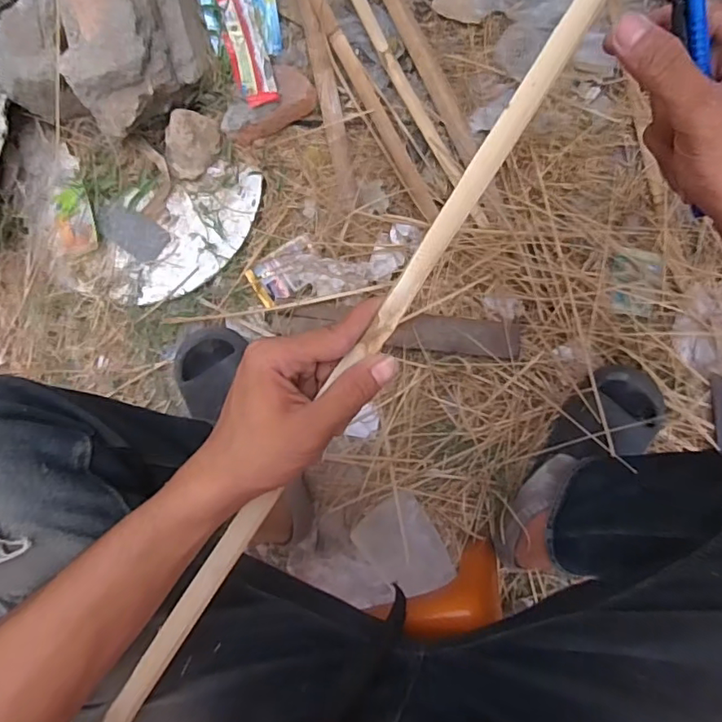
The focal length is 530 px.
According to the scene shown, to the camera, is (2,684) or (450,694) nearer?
(2,684)

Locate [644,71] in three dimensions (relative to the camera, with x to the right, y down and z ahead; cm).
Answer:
(13.6, -13.9, 24.0)

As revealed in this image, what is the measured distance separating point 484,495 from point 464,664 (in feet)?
1.00

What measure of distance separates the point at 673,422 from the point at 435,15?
2.245 feet

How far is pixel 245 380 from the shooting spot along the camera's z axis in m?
0.32

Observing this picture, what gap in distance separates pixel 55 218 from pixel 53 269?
0.08 meters

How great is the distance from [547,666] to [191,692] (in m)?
0.28

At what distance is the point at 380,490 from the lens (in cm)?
76.0

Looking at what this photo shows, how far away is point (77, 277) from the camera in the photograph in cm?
82.7

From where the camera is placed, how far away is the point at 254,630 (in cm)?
45.3

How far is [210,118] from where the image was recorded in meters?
0.78

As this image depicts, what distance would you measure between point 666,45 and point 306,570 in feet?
2.38

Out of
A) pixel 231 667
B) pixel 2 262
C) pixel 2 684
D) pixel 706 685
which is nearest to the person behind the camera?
pixel 2 684

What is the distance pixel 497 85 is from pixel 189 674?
2.602 ft

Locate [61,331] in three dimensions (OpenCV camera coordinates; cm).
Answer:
(-45.2, -4.8, 84.6)

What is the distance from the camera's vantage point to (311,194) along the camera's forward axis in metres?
0.80

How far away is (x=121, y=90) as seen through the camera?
0.70m

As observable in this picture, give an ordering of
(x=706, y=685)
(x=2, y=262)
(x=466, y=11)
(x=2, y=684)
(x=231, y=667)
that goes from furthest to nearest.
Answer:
(x=2, y=262) → (x=466, y=11) → (x=231, y=667) → (x=706, y=685) → (x=2, y=684)

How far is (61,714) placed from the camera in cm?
33.7

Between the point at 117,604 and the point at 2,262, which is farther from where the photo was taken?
the point at 2,262

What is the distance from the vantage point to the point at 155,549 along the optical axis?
322 mm

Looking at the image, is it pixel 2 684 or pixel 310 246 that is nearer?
pixel 2 684

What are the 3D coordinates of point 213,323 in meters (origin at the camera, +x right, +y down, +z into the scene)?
(-0.219, -0.059, 0.826)
